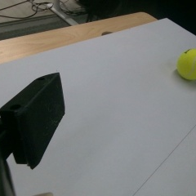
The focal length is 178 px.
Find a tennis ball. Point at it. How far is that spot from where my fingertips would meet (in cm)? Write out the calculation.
Where the fingertips would meet: at (132, 90), depth ~ 10.8 cm
Tennis ball: at (194, 64), depth ~ 35.6 cm
Forward = object depth - fingertip depth = 35.6 - 10.8 = 24.8 cm
Right of the fingertips ~ 13.4 cm
Down from the fingertips ~ -6.4 cm
Total distance = sqrt(forward**2 + right**2 + down**2) = sqrt(24.8**2 + 13.4**2 + (-6.4)**2) = 28.9 cm
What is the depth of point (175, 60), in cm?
44.9
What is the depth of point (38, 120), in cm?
7.6
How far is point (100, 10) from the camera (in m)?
1.853
